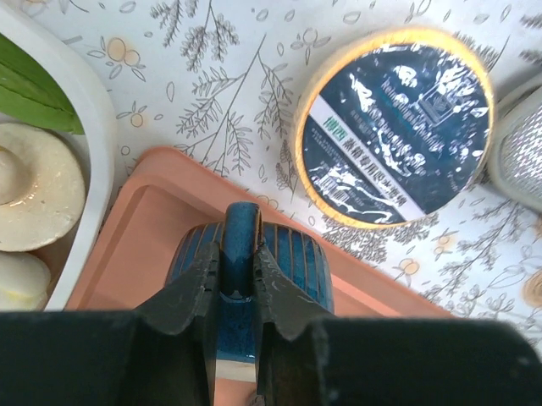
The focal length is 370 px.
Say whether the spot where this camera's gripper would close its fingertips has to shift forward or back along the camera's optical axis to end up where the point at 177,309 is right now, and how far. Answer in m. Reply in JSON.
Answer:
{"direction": "back", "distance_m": 0.069}

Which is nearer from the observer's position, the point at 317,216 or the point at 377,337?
the point at 377,337

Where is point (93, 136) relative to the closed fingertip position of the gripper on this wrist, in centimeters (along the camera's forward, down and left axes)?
(0.2, -4.9, 6.2)

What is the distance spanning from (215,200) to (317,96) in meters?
0.083

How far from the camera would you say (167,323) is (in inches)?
2.75

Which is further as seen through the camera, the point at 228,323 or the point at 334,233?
the point at 334,233

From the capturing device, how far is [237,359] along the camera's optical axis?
13.4cm

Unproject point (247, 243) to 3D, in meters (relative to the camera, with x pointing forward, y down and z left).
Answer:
(0.132, 0.015, 0.009)

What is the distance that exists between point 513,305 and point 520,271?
3.2 centimetres

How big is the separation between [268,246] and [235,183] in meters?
0.097

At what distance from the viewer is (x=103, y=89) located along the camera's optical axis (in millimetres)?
203

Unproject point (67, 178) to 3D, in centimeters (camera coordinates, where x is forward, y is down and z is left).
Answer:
(21.2, -1.5, 12.4)

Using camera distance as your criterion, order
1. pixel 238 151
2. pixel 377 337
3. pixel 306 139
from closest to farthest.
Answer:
pixel 377 337
pixel 306 139
pixel 238 151

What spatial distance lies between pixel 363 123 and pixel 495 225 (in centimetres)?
13.8

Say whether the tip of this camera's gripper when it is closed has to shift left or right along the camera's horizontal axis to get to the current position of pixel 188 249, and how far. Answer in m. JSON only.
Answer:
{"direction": "left", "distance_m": 0.024}

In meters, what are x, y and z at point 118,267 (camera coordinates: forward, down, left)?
(0.252, 0.046, 0.109)

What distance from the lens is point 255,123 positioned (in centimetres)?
22.9

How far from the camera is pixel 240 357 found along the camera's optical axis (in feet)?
0.440

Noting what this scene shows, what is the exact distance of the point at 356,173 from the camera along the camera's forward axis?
202 millimetres

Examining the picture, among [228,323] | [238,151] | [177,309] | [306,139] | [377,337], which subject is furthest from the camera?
[238,151]

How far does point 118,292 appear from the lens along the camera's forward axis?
0.856 ft

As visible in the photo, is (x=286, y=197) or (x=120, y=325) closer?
(x=120, y=325)

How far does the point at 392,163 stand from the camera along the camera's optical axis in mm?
200

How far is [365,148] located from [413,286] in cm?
13.6

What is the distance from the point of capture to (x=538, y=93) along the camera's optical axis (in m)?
0.205

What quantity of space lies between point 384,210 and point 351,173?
1.15 inches

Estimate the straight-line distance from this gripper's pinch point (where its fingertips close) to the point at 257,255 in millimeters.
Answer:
23
